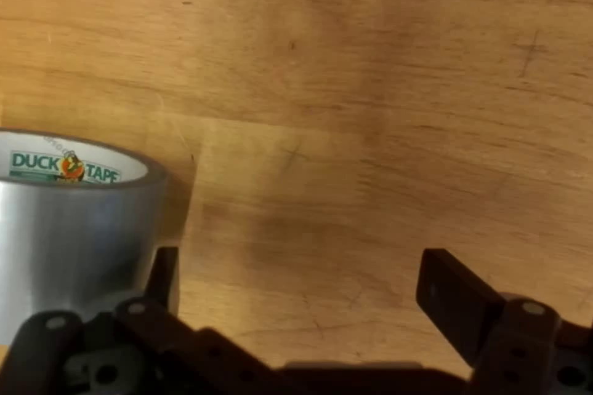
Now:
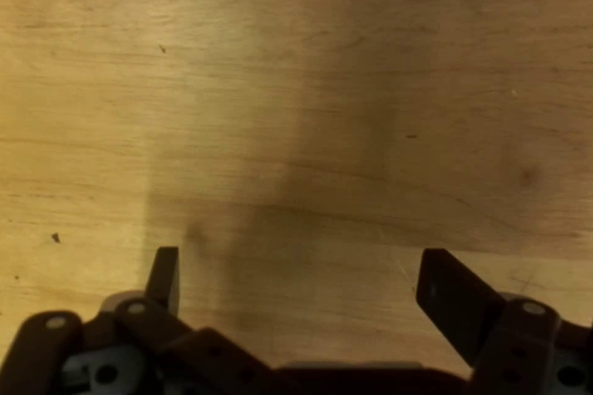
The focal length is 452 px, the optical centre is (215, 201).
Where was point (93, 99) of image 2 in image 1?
out of view
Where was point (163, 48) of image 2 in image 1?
out of view
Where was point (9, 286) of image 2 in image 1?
out of view
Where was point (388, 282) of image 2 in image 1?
[170, 149]
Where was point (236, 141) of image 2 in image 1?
[24, 2]
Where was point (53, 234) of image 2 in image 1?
out of view
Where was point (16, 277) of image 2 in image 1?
out of view
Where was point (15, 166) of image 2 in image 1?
out of view
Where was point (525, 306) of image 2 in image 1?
on the gripper
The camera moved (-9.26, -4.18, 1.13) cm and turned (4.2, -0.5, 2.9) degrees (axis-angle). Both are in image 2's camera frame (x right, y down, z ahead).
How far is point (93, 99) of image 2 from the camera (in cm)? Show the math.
Same point in image 1: out of view, so can't triangulate
Estimated depth ~ 19.2 cm
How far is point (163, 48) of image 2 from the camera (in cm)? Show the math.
Same point in image 1: out of view, so can't triangulate
Estimated depth ~ 18.5 cm
